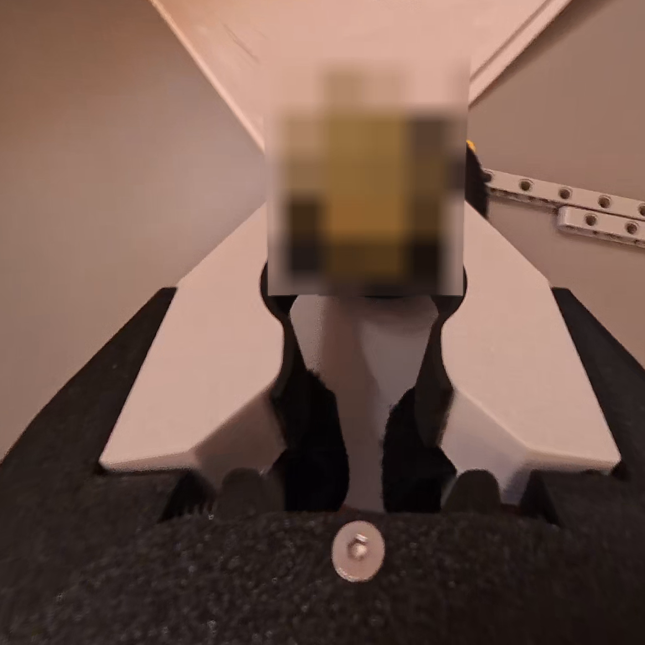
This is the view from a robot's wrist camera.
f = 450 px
What is the distance between the spot at pixel (318, 334) and the spot at pixel (517, 368), measured point to point? Give it in centimetres.
=> 10.7
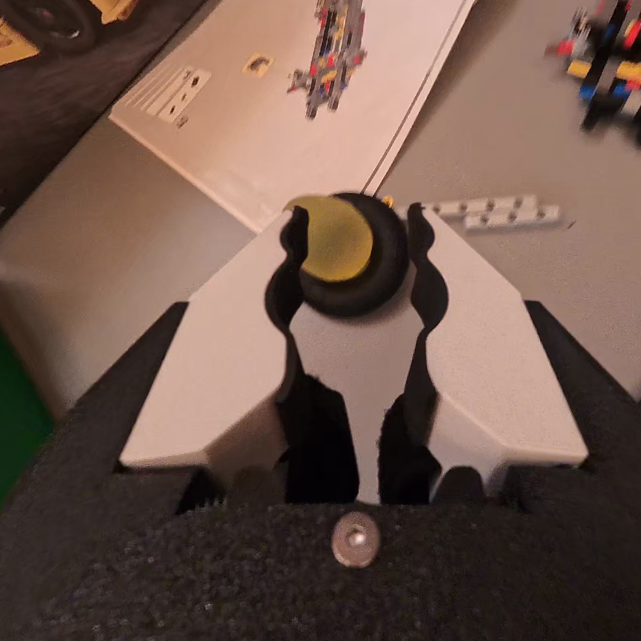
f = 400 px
What is the distance between the spot at pixel (199, 413) and the spot at pixel (323, 101), measured point to point? Give it in centimetres.
=> 26.6
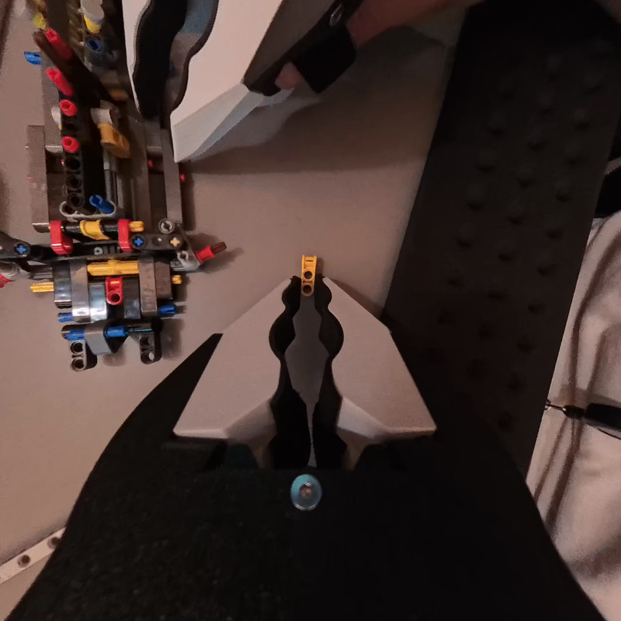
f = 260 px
What is the distance between the spot at pixel (409, 403) and the spot at pixel (524, 132), measured point to point? Give it in centimetres.
=> 16.9
